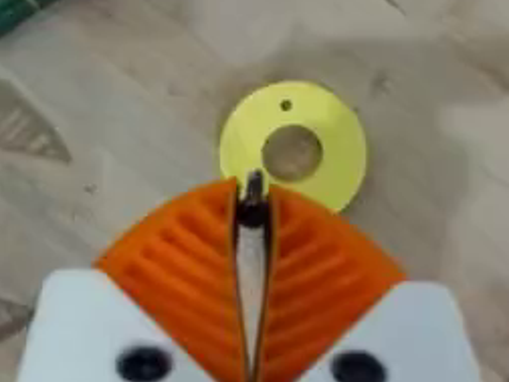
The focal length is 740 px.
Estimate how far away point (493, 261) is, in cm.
46.3
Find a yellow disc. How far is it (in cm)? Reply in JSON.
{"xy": [293, 106], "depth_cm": 44.2}
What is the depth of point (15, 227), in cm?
47.9
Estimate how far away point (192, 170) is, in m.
0.467
